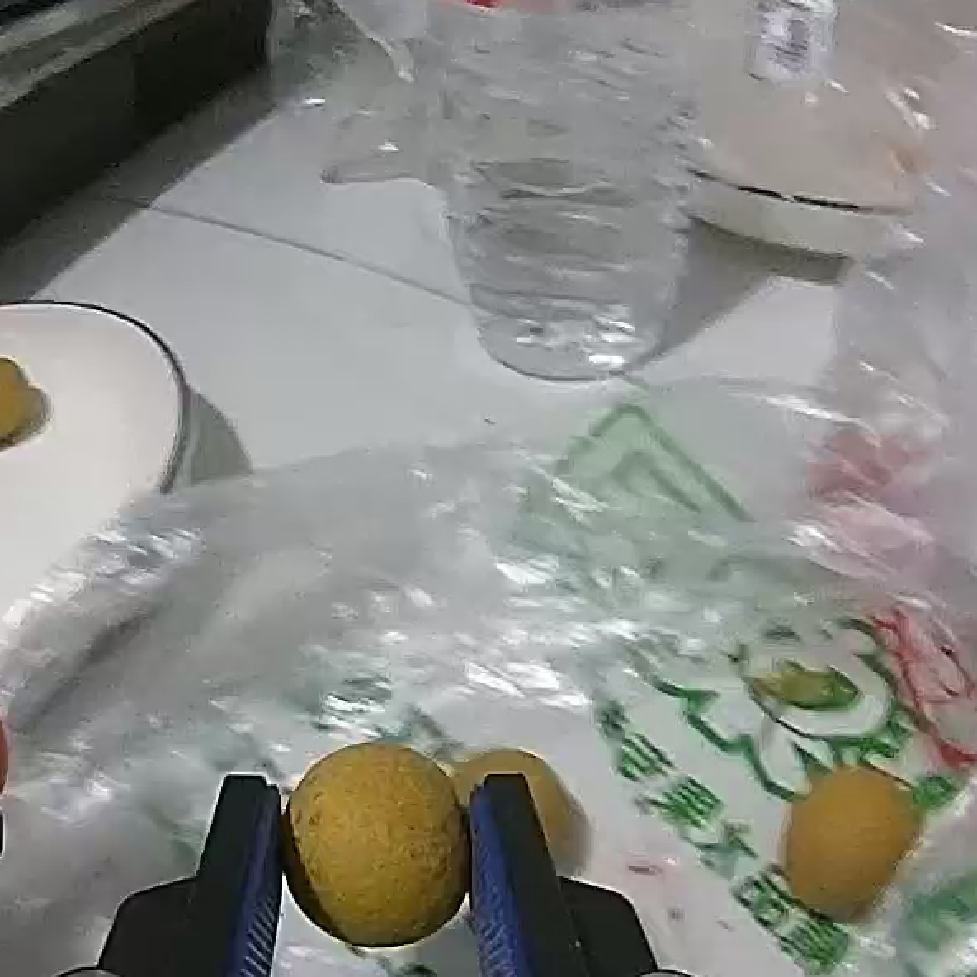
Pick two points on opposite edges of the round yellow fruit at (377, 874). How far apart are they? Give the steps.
Physical span ≈ 2.5 cm
Edge pixels: (377, 741), (377, 948)
Span in the image = 948 − 741 = 207 px
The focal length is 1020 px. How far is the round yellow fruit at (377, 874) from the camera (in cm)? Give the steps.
Distance from the camera = focal length × physical span / span in the image = 1020 × 2.5 / 207 = 12.3 cm
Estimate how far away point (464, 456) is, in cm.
22.8
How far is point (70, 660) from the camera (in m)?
0.182
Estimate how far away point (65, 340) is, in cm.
29.7
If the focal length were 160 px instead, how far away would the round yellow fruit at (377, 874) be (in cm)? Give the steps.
Distance from the camera = focal length × physical span / span in the image = 160 × 2.5 / 207 = 1.9 cm
